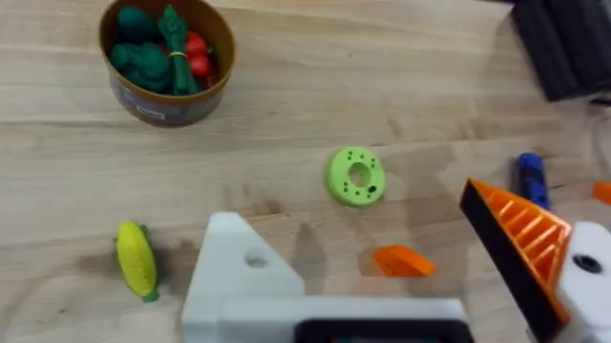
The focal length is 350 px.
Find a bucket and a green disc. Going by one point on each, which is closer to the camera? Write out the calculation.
Bucket: at (162, 110), depth ≈ 38.6 cm
Green disc: at (355, 161), depth ≈ 51.1 cm
Compare the depths: 38.6 < 51.1
Closer to the camera: bucket
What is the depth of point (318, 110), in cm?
53.5
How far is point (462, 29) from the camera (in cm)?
70.8
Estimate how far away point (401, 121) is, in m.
0.587
